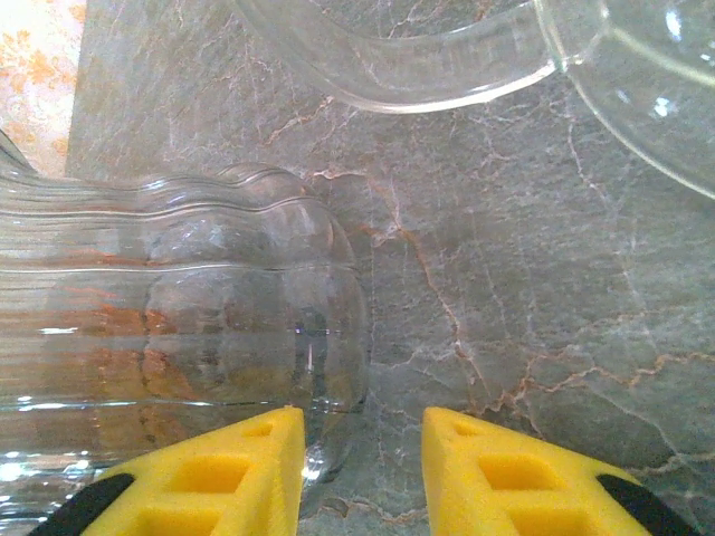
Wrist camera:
Prompt: How far is the surface at (658, 430) from where the picture was taken? (Unit: inches)
Response: 2.9 in

Prompt: Depth to the surface at (644, 51), please. (Unit: inches)
Response: 3.2 in

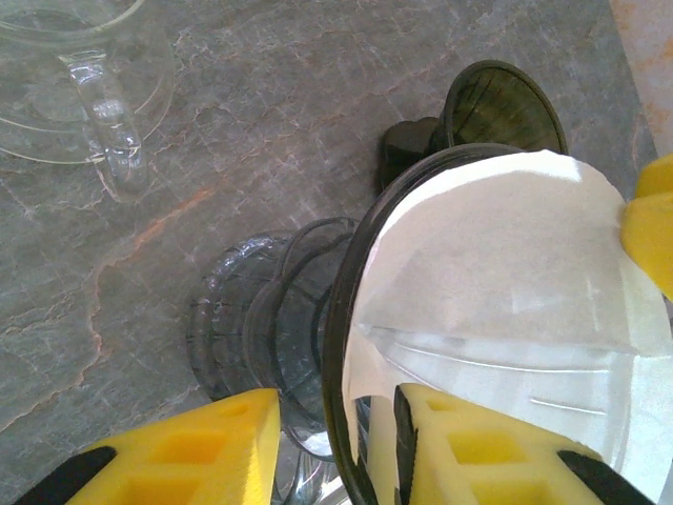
Prompt: How far is the surface at (242, 183) from where the picture was taken? (Unit: inches)
Response: 9.9 in

Prompt: Depth to the surface at (116, 352), please. (Unit: inches)
Response: 8.3 in

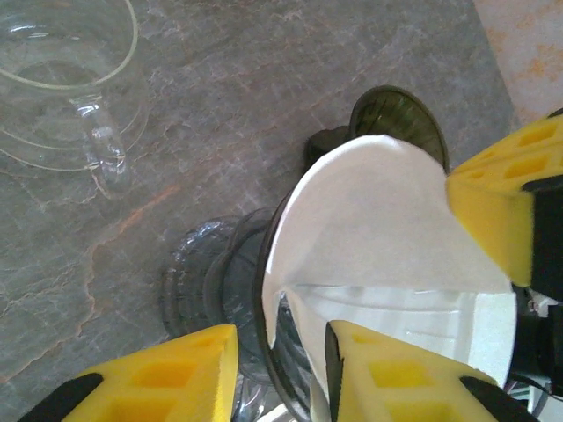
Prompt: How far is the surface at (229, 37) from where the picture was taken? (Unit: inches)
Response: 12.5 in

Prompt: Depth to the surface at (399, 182), please. (Unit: inches)
Response: 5.2 in

